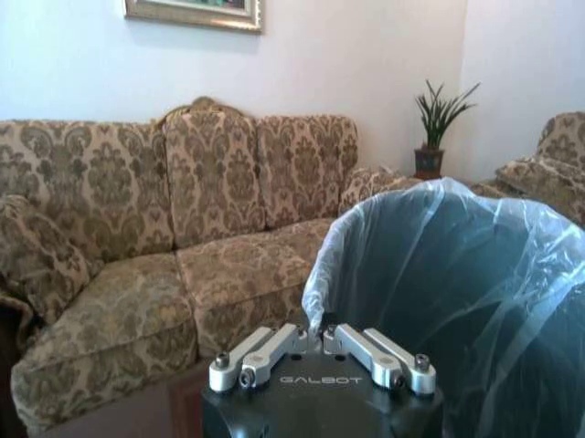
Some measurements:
does the camera sit more than 0.2 m from the bin at [456, 292] -> Yes
Estimate the distance from the camera to pixel [564, 101]. Report lengths in meters. Tell me briefly. -> In camera coordinates, pixel [564, 101] has a depth of 2.34 m.
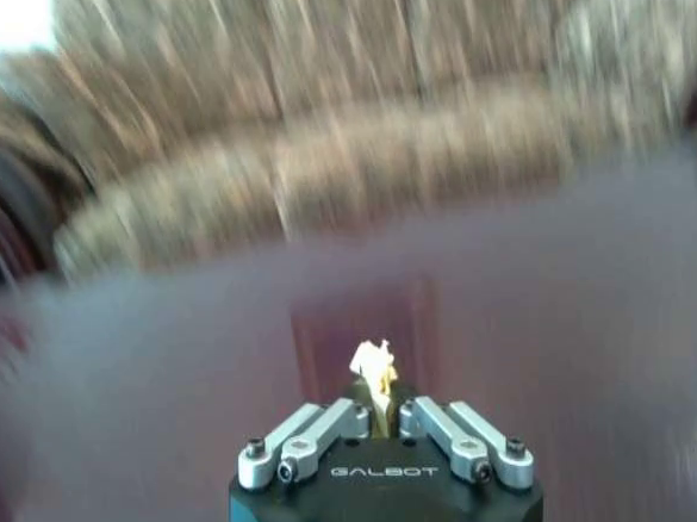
does the camera sit more than 0.65 m from pixel [231, 205] -> Yes
Estimate the distance from the camera to pixel [377, 13]. Report lengths in meters. Tell me briefly. -> In camera coordinates, pixel [377, 13] has a depth of 1.45 m.
